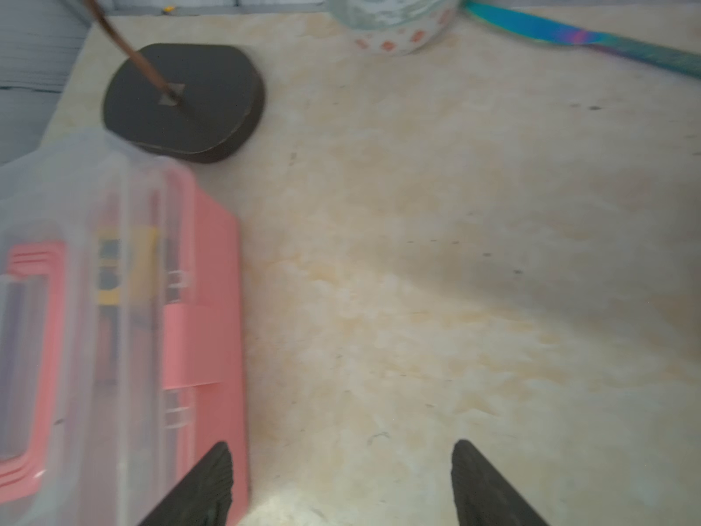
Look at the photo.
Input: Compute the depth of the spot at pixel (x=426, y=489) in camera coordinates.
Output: 196 millimeters
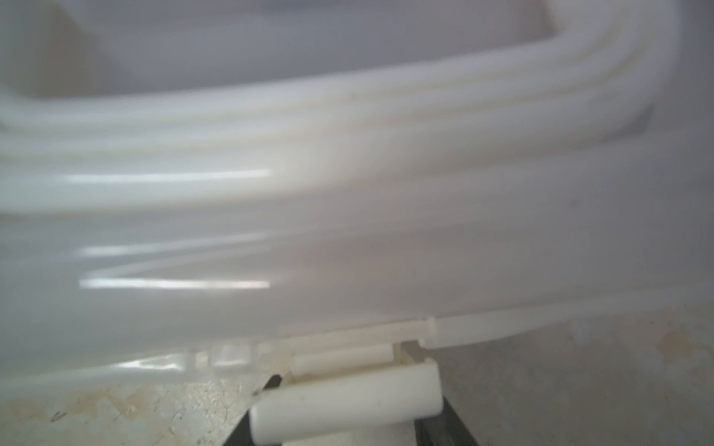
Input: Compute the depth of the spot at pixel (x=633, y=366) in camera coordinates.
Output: 135 millimeters
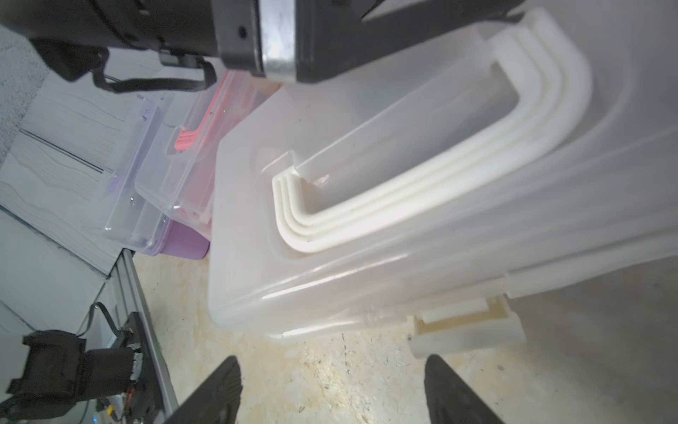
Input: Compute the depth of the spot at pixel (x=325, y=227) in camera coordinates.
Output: 102 millimeters
